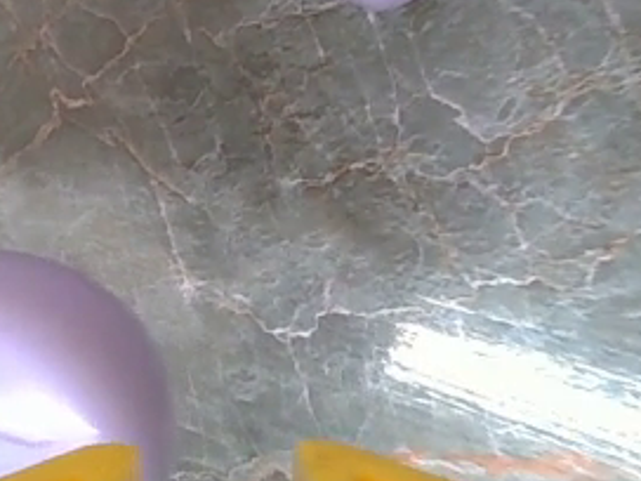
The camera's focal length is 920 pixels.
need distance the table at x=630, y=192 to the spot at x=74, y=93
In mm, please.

It comes to 122mm.

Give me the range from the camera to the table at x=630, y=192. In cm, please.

Looks like 14.1cm.

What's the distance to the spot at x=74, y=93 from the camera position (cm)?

The camera is 20.3cm from the spot at x=74, y=93.

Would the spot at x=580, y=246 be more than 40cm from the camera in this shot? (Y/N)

N

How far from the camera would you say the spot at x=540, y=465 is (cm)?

The spot at x=540, y=465 sits about 16.3cm away.

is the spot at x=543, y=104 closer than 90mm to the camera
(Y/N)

N

